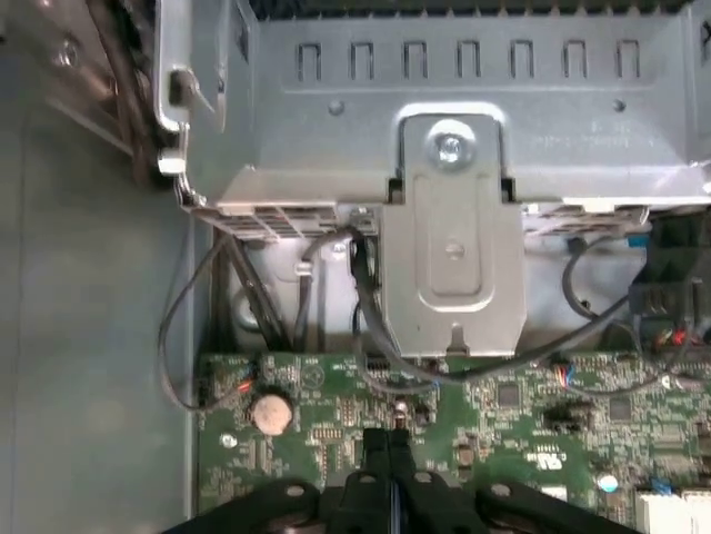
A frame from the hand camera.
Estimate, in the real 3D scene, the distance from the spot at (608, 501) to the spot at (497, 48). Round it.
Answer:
22 cm.
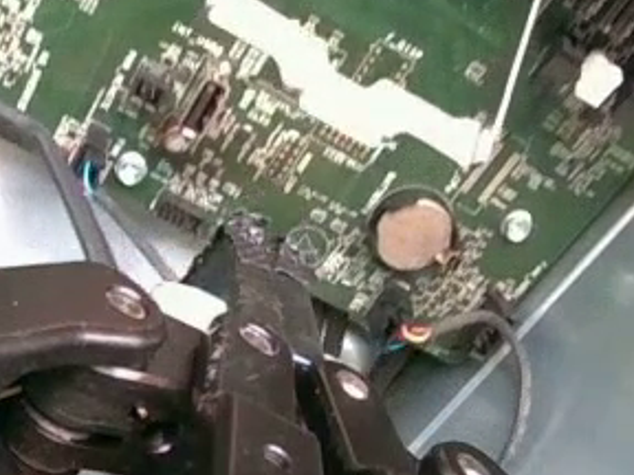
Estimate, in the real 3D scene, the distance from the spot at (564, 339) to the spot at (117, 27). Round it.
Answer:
13 cm.
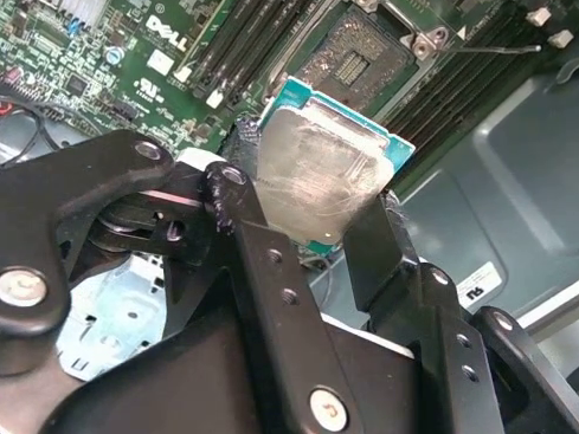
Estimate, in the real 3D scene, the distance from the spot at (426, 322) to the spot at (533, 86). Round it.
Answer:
25 cm.
